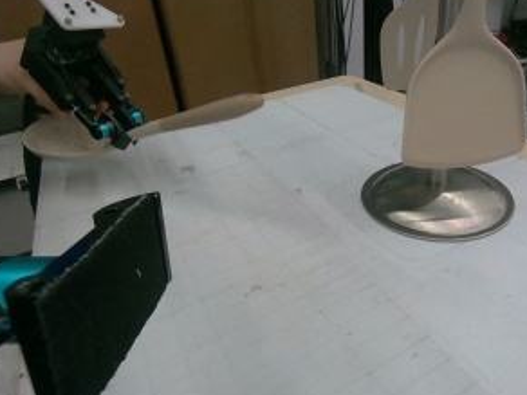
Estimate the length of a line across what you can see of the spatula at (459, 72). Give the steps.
True size ≈ 7.8 cm
Edge pixels: (416, 72), (522, 72)
Apparent size = 522 - 416 = 106 px
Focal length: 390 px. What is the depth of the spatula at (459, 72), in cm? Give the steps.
Distance from the camera = focal length × true size / apparent size = 390 × 7.8 / 106 = 28.7 cm
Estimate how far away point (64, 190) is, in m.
0.47
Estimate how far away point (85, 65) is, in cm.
40.7
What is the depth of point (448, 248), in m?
0.33
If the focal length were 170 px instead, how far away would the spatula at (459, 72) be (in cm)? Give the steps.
Distance from the camera = focal length × true size / apparent size = 170 × 7.8 / 106 = 12.5 cm
